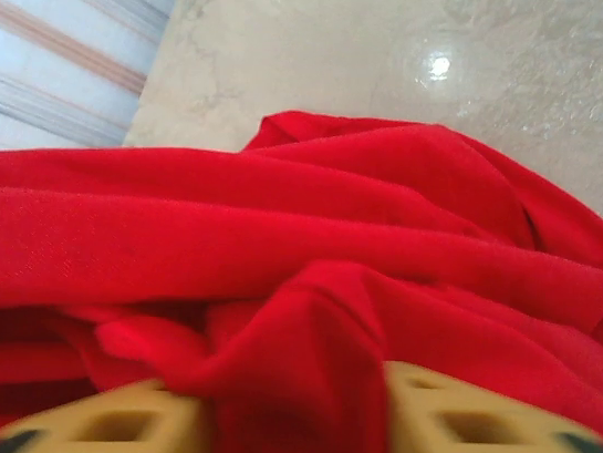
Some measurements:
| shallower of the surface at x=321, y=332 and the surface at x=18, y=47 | The surface at x=321, y=332 |
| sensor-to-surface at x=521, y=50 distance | 269 mm |
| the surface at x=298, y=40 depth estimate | 420 mm |
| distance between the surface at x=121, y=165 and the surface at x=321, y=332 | 86 mm |
